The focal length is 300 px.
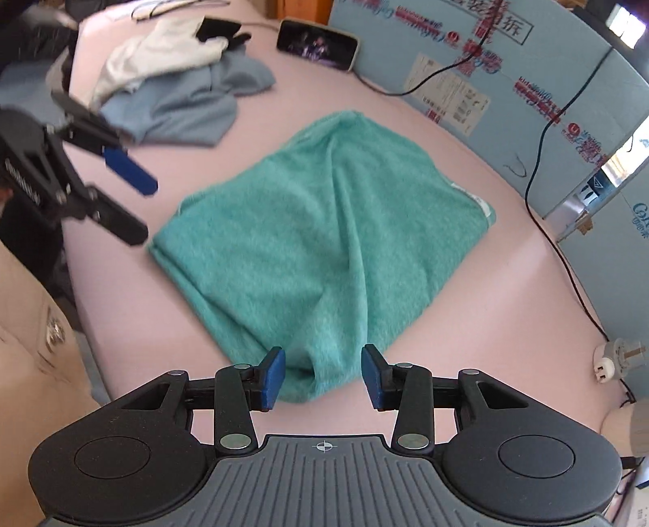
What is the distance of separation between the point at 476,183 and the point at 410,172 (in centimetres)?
13.1

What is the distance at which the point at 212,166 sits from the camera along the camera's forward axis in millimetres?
290

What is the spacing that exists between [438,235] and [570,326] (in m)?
0.23

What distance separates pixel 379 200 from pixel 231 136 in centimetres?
18.9

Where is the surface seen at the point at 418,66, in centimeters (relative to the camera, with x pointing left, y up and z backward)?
(-13.8, 31.6, -35.4)

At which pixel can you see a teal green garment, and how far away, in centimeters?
[324,226], 25.0 centimeters

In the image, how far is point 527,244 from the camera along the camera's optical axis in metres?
0.34

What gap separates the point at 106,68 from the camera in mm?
254

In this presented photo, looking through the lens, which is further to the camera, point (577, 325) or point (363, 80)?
point (363, 80)

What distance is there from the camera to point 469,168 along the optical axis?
372 millimetres

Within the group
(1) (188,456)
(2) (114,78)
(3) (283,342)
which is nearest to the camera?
(1) (188,456)

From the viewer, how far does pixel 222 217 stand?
23.7 centimetres

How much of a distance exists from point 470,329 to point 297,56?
20.12 inches

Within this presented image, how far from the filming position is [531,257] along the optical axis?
32.7 centimetres

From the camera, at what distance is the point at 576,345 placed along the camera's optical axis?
28.6 centimetres

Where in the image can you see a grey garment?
(178, 109)

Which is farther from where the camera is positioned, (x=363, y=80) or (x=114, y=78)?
(x=363, y=80)

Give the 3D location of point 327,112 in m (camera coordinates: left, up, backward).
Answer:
(-0.002, 0.224, -0.364)

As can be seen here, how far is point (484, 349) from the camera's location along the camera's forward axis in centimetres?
25.9
